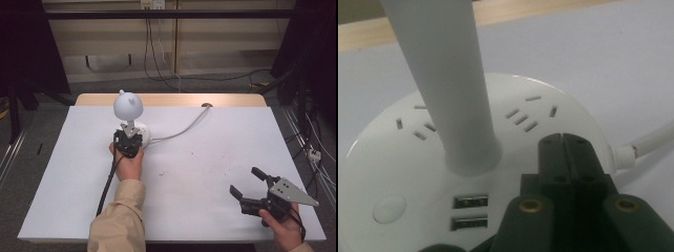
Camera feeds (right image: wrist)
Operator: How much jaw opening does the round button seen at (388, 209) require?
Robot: 1.2 centimetres
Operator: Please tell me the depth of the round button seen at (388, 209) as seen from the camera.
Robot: 10.8 centimetres
